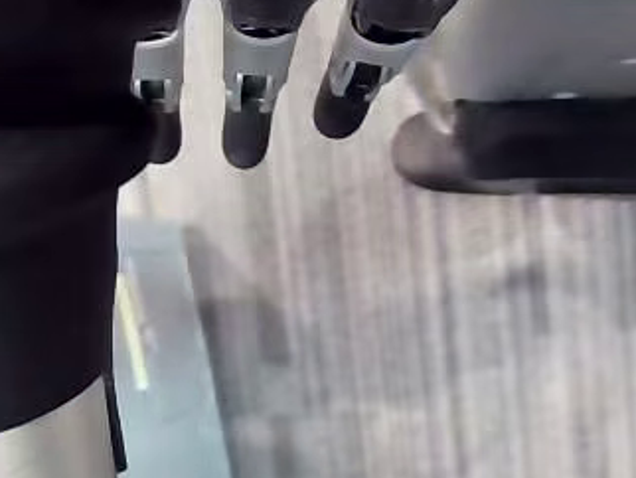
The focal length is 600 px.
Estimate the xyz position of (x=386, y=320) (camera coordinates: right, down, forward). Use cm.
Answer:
(5.7, 7.2, 54.5)

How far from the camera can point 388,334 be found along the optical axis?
54.5 centimetres

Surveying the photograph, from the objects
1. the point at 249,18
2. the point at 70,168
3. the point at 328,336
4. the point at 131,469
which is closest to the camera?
the point at 70,168

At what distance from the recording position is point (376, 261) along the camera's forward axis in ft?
1.792

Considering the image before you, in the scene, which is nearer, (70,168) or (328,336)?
(70,168)

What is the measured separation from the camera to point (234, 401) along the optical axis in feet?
1.891

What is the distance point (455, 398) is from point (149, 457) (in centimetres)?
26.2

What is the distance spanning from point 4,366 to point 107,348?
0.017 meters

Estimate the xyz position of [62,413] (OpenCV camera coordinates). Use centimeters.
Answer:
(-3.0, 2.1, 6.5)

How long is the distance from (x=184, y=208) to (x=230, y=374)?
17.1 centimetres

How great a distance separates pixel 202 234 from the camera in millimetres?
579

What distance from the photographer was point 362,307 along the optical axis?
549mm

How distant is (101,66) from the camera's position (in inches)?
2.25

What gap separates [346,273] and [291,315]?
0.208 feet

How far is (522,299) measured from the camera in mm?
524

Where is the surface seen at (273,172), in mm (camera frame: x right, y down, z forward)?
(-42, -61, 564)

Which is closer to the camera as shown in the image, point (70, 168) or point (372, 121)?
point (70, 168)

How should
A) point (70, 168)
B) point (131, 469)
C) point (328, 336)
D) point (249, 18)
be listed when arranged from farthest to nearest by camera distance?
point (328, 336)
point (131, 469)
point (249, 18)
point (70, 168)

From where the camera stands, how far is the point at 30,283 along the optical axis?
0.057 meters

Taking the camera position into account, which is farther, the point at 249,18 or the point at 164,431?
the point at 164,431

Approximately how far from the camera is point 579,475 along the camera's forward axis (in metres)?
0.516

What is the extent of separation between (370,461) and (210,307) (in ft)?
0.670

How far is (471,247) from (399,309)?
0.245 feet
